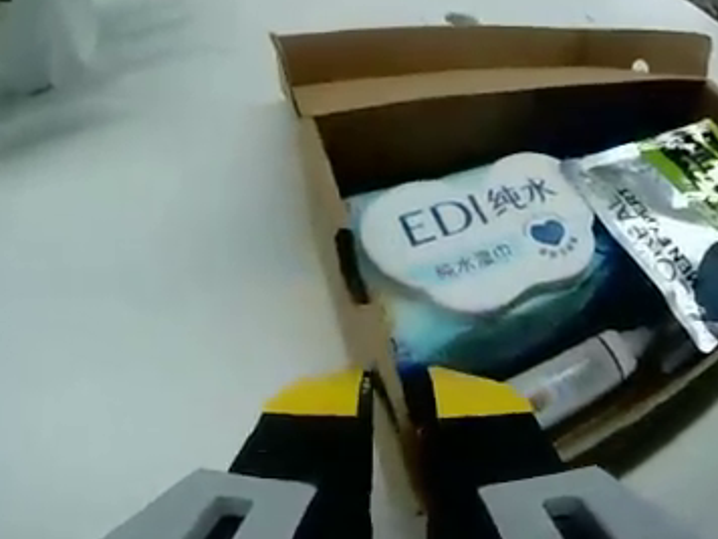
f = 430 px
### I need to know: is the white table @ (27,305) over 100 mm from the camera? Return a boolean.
true

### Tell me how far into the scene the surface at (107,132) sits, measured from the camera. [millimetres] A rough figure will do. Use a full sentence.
Looking through the camera, the surface at (107,132) is about 305 mm away.

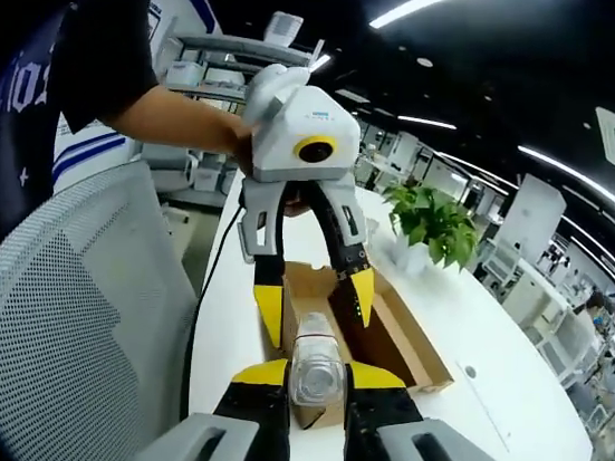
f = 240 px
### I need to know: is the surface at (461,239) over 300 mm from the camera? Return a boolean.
true

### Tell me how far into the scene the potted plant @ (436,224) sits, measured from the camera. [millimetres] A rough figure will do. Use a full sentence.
Looking through the camera, the potted plant @ (436,224) is about 660 mm away.

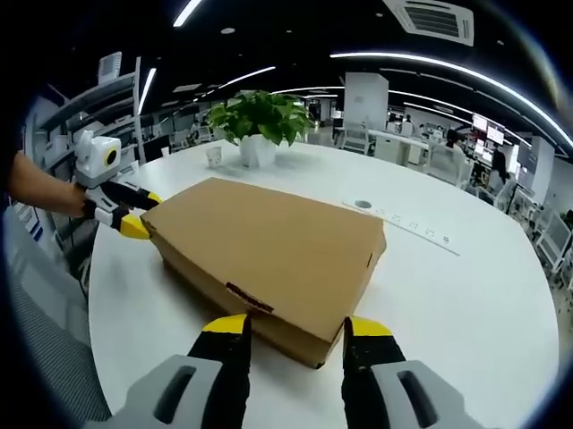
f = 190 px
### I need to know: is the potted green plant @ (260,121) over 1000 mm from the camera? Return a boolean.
false

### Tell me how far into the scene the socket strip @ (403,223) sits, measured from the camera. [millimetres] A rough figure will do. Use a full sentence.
Looking through the camera, the socket strip @ (403,223) is about 362 mm away.

